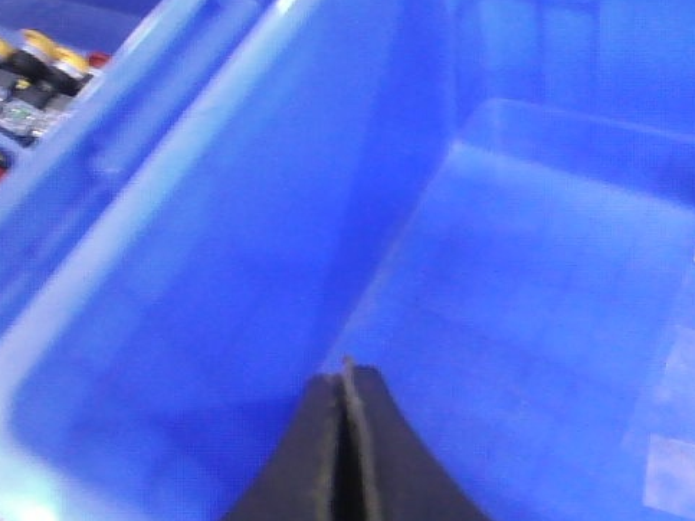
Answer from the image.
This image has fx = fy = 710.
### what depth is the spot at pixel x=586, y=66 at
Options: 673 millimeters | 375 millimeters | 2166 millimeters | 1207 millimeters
375 millimeters

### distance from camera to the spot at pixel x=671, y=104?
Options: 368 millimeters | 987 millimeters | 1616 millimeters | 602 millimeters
368 millimeters

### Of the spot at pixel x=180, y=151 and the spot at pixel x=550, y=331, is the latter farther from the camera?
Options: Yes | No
Yes

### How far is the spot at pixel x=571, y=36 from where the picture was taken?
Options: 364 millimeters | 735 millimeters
364 millimeters

